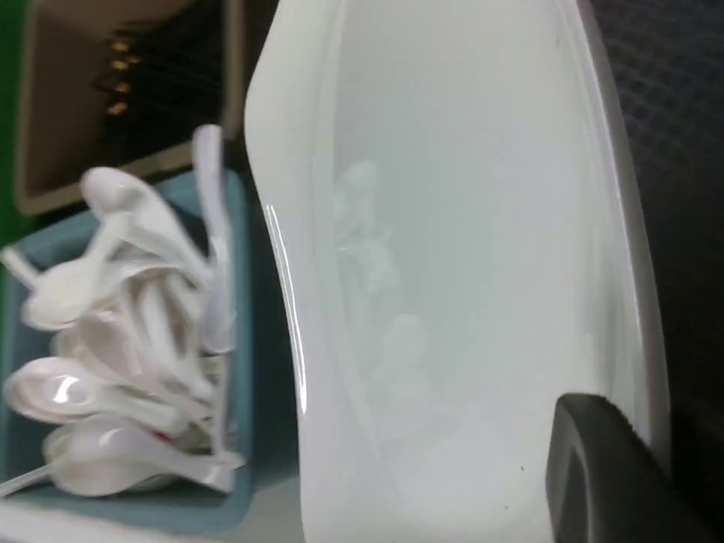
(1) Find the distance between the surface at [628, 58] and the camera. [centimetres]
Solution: 36.0 cm
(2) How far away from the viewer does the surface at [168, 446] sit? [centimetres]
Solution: 42.8 cm
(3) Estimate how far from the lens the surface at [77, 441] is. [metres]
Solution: 0.443 m
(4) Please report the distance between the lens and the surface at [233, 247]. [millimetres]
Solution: 416 mm
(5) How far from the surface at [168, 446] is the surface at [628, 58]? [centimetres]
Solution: 34.9 cm
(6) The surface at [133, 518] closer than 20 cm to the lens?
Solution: no
